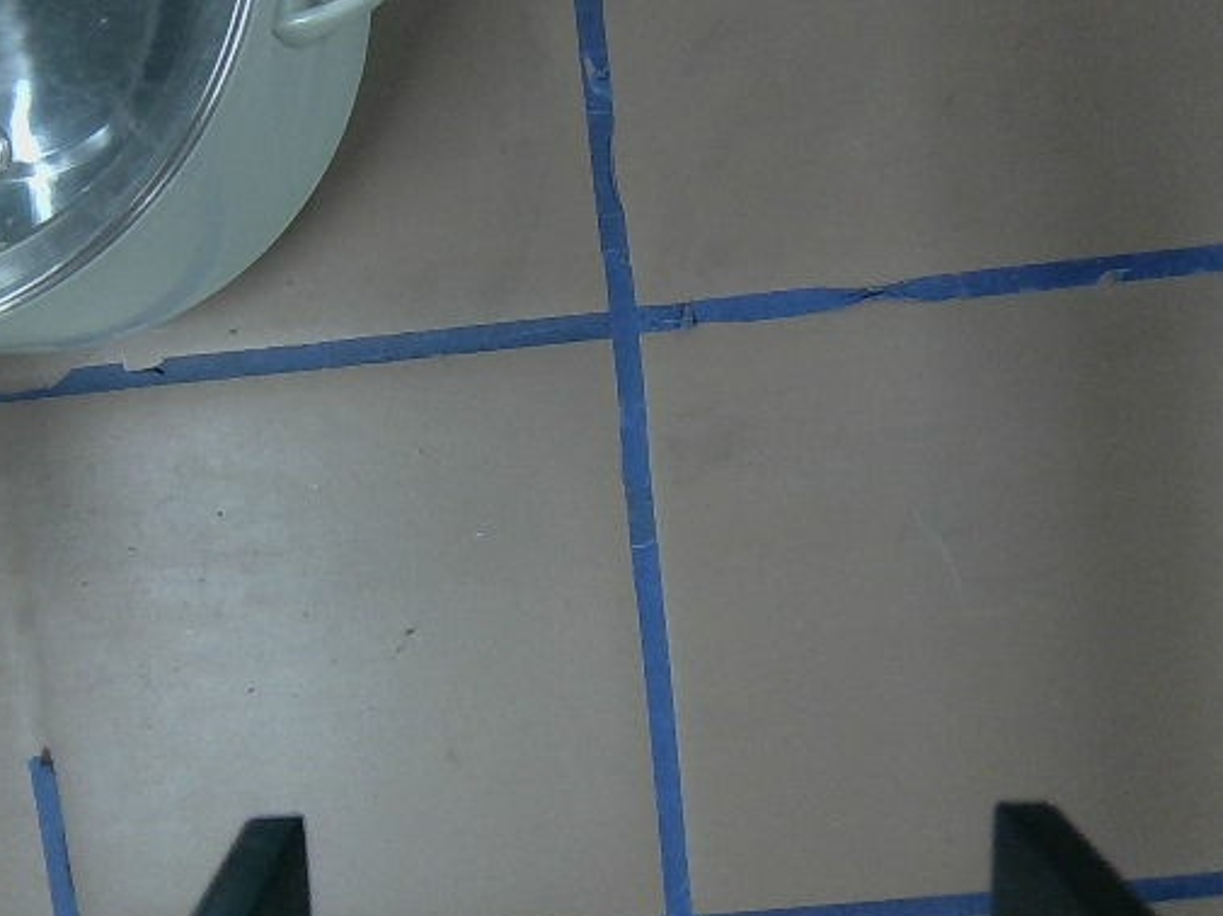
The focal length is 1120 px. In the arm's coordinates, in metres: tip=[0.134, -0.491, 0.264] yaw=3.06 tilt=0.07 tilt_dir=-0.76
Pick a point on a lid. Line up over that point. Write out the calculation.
Lid: pixel (13, 15)
Spot straight below the gripper: (631, 543)
Error right in the picture ≈ -0.194 m
Error up in the picture ≈ 0.183 m
Picture right, in the arm's axes = (cos(yaw), sin(yaw)) = (cos(3.06), sin(3.06)) = (-0.997, 0.082)
Picture up, in the arm's axes = (-sin(yaw), cos(yaw)) = (-0.082, -0.997)
Move = error right · picture right + error up · picture up = -0.194 · (-0.997, 0.082) + 0.183 · (-0.082, -0.997) = (0.178, -0.198) m
New position = tip + move = (0.134, -0.491) + (0.178, -0.198) = (0.312, -0.689) m
Length of the move = √(0.178² + (-0.198)²) = 0.266 m
Lined up to begin with (within 0.02 m)? 0.266 ≥ 0.02, so no
